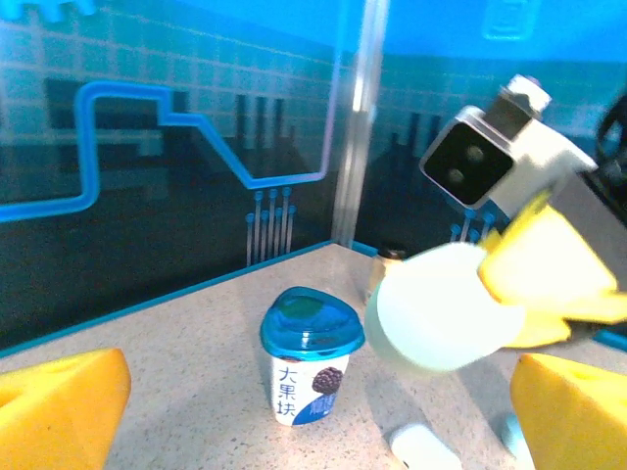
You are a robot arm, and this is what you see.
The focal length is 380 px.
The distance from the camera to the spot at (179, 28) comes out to 19.6 inches.
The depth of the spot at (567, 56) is 23.4 inches.
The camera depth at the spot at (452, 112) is 28.4 inches.
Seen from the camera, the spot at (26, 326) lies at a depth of 17.8 inches.
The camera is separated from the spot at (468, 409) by 16.3 inches.
